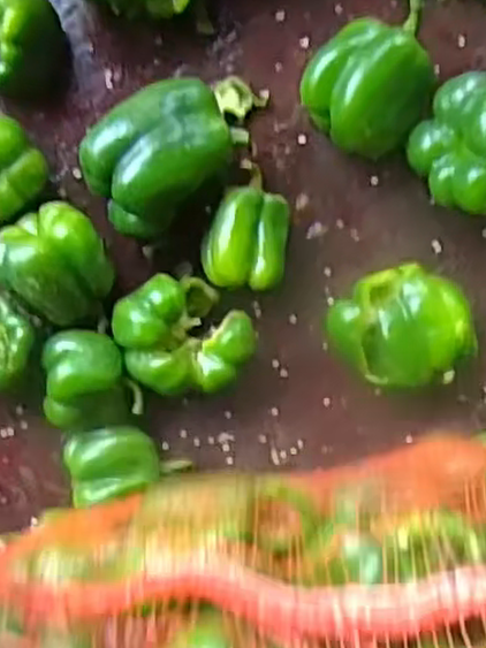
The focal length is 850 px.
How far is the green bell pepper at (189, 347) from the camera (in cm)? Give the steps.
Edges: (112, 334), (257, 335)
Actual size ≈ 10.5 cm
Size in the image = √((257 - 112)² + (335 - 334)²) = 145 px
Distance from the camera = focal length · actual size / size in the image = 850 · 10.5 / 145 = 61.6 cm
